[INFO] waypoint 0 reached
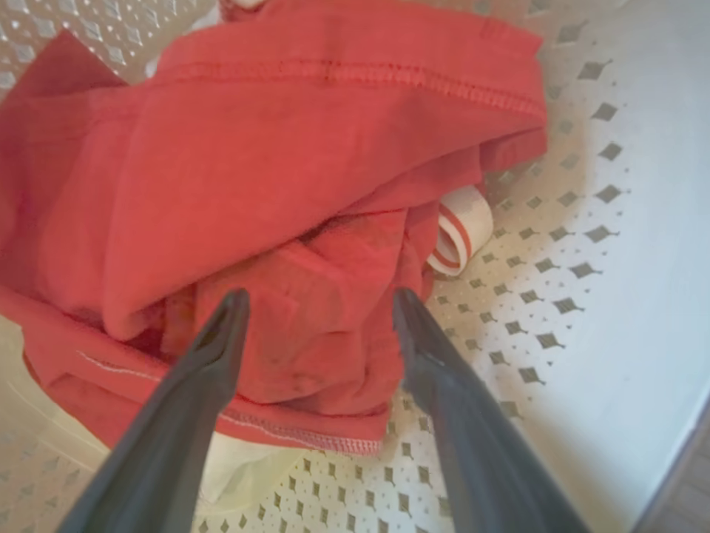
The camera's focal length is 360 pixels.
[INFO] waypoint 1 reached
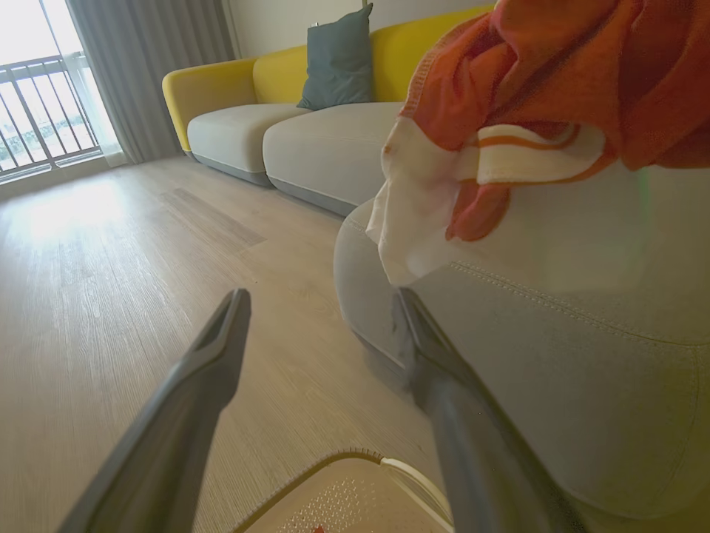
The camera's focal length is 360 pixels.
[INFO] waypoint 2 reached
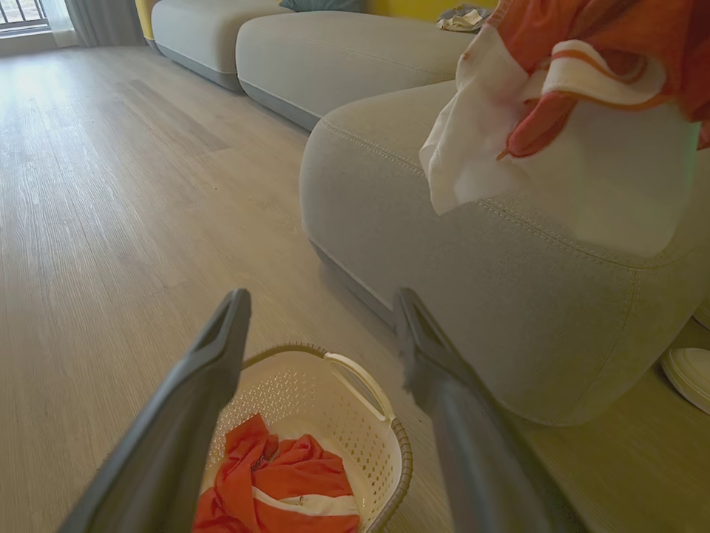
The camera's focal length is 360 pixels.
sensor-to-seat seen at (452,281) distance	0.456 m
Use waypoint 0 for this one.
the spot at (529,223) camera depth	0.140 m
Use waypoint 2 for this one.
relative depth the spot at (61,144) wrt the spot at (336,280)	0.463 m
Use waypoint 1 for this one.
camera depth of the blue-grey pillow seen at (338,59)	1.746 m
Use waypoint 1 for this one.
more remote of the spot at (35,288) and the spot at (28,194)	the spot at (28,194)
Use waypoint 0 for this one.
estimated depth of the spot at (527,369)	0.121 m
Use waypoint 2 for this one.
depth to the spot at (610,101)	0.165 m
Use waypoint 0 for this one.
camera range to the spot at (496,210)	0.157 m
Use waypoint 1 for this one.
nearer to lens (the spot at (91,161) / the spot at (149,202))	the spot at (149,202)
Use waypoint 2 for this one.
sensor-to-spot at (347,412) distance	0.477 m
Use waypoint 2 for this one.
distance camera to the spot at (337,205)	0.596 m
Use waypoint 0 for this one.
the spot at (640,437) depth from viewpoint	0.088 m
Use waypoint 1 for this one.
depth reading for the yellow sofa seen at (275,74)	2.417 m
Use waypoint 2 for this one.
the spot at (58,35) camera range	2.581 m
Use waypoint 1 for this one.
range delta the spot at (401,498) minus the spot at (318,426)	-0.234 m
